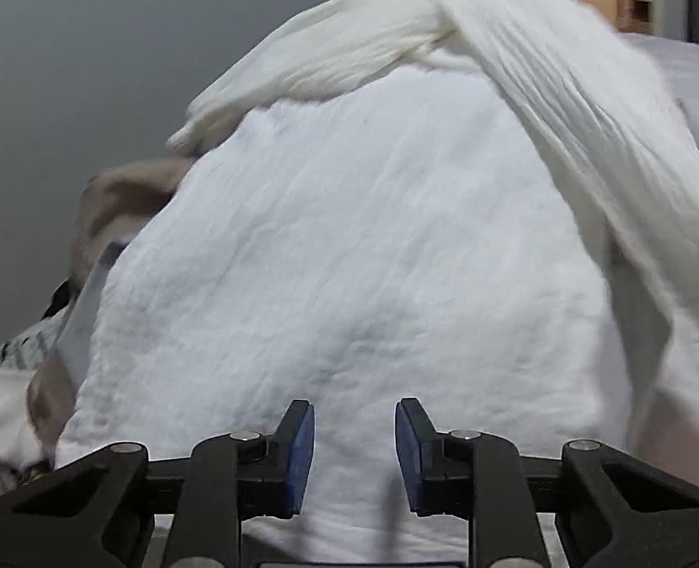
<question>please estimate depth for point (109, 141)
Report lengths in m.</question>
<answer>The depth is 1.221 m.</answer>
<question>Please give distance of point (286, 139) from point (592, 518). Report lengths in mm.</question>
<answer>Best guess: 236 mm.</answer>
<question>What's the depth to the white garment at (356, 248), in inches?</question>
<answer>I'd estimate 8.2 in.</answer>
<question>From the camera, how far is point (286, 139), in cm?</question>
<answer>26.9 cm or so.</answer>
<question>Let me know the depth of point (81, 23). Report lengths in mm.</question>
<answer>Its depth is about 1071 mm.</answer>
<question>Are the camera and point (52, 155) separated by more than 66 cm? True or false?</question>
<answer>True.</answer>
